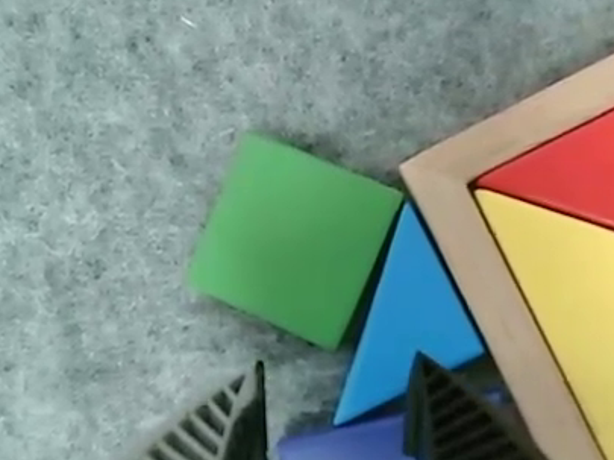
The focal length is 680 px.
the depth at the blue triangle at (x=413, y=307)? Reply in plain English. Its depth is about 5.5 inches.
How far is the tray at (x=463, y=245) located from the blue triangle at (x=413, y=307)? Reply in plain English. Approximately 0.6 inches.
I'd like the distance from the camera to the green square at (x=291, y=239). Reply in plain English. Somewhere near 5.6 inches.
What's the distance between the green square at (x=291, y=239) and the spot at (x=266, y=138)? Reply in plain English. ~0.9 inches
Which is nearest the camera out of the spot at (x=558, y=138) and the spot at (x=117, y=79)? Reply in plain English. The spot at (x=558, y=138), it seems.
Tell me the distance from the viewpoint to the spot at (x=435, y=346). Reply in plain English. Estimated at 5.4 inches.
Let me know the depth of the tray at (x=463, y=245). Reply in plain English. I'd estimate 5.5 inches.
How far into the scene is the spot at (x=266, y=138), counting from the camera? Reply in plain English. Roughly 5.7 inches.
